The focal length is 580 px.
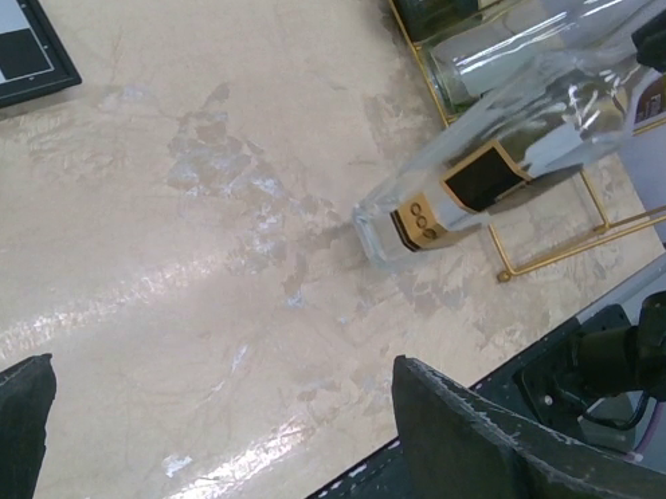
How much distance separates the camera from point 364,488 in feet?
1.497

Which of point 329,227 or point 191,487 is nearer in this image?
point 191,487

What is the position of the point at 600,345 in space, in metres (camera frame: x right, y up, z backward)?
(0.256, -0.094, -0.594)

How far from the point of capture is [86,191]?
1.331 feet

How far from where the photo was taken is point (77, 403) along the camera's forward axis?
1.182 feet

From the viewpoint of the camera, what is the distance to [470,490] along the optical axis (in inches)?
4.16

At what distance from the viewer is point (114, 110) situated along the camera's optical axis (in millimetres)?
437

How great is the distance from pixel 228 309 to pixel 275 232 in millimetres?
82

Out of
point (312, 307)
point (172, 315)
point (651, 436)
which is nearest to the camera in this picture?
point (172, 315)

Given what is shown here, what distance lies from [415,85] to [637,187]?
39.5 cm

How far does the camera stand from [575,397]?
1.955ft

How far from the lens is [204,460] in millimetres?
396

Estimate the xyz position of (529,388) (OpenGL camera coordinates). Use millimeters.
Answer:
(186, -134, -579)

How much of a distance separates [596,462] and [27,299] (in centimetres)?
36.5

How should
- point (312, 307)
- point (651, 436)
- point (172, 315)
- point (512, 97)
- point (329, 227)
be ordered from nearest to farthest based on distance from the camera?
point (512, 97), point (172, 315), point (312, 307), point (329, 227), point (651, 436)

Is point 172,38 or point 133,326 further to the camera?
point 172,38

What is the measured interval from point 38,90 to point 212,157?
0.471 feet

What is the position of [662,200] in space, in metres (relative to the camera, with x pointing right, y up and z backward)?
(0.433, 0.064, -0.831)

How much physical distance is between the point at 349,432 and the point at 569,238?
15.18 inches

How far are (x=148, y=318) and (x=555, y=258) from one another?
41.5 centimetres

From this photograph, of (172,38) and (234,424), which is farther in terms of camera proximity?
(172,38)

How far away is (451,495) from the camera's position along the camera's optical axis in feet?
0.372

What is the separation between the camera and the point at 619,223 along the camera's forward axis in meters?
0.707
